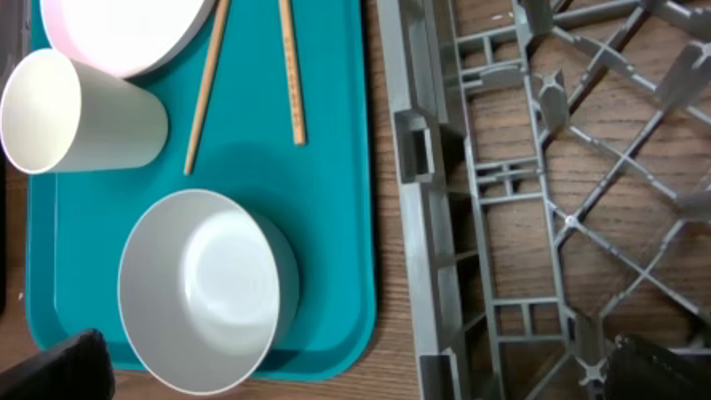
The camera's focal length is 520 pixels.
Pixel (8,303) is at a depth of 455 mm.
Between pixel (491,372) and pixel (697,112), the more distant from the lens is pixel (491,372).
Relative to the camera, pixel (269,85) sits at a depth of 347 mm.
